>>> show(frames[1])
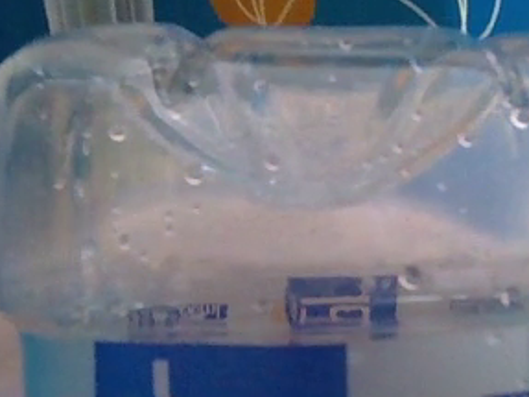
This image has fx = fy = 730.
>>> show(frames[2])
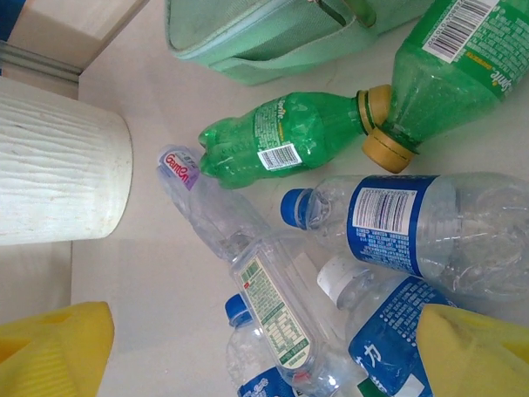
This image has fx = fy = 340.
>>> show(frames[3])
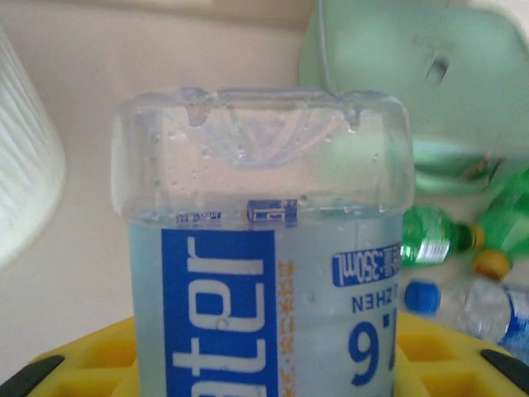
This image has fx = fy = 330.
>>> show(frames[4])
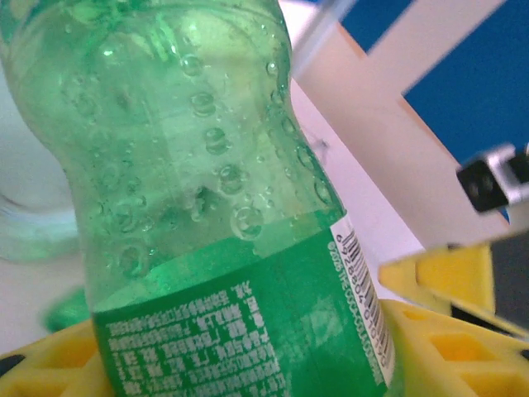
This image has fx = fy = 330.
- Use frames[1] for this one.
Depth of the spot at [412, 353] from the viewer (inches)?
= 2.2
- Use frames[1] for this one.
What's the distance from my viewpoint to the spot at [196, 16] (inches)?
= 16.3
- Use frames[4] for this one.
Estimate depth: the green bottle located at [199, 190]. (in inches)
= 2.7
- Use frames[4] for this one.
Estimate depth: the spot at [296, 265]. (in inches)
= 2.4
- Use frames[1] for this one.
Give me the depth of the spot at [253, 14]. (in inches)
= 15.7
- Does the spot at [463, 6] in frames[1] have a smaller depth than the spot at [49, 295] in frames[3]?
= Nope.
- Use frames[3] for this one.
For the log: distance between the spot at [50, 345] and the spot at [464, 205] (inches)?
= 17.1
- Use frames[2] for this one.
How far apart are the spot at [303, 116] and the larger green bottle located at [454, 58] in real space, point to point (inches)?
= 3.8
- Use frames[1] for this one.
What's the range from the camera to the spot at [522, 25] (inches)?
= 13.6
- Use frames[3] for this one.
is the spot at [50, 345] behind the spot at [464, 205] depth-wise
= Nope.
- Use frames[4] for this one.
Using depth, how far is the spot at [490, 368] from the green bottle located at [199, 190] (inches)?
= 2.5
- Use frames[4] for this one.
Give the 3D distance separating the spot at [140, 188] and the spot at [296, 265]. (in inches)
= 1.5
